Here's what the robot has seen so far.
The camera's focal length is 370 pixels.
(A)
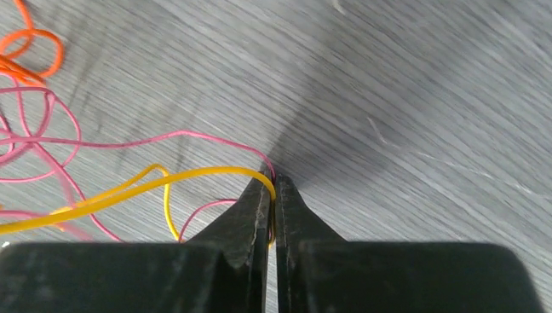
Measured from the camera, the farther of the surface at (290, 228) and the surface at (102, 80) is the surface at (102, 80).
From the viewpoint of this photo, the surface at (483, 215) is 14.5 centimetres away.
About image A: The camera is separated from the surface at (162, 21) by 11.9 centimetres.
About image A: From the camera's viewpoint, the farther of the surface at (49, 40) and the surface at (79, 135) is the surface at (79, 135).
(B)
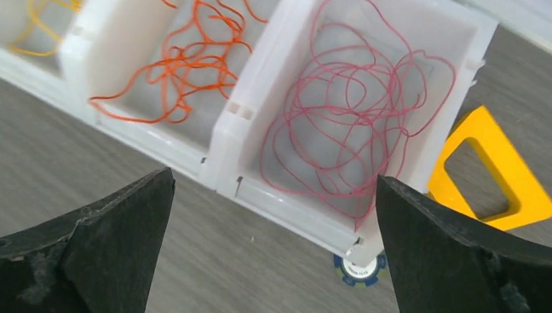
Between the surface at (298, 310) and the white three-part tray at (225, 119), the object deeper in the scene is the surface at (298, 310).
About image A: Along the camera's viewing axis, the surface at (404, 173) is 14.0 centimetres out.
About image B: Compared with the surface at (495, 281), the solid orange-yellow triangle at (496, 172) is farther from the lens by 21.8 centimetres.
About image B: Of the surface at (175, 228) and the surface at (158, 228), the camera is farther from the surface at (175, 228).
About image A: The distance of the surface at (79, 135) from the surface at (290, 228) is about 11.3 centimetres.
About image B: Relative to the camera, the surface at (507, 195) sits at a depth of 28.9 centimetres.
